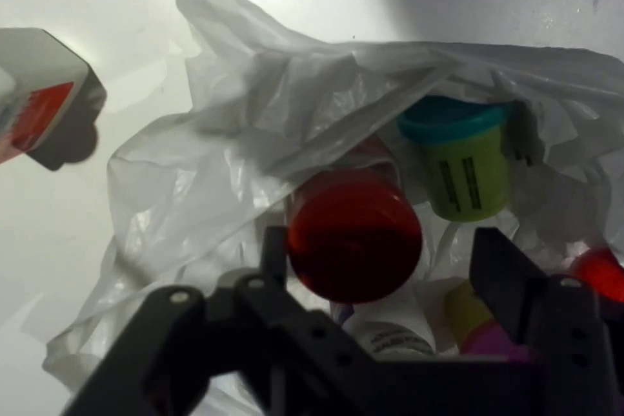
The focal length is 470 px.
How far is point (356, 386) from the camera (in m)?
0.08
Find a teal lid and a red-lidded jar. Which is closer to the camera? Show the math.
Teal lid: pixel (455, 124), depth ≈ 20.0 cm
Red-lidded jar: pixel (355, 239), depth ≈ 14.6 cm
Compare the depths: 14.6 < 20.0
Answer: red-lidded jar
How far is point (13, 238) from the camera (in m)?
0.27
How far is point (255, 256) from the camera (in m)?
0.23
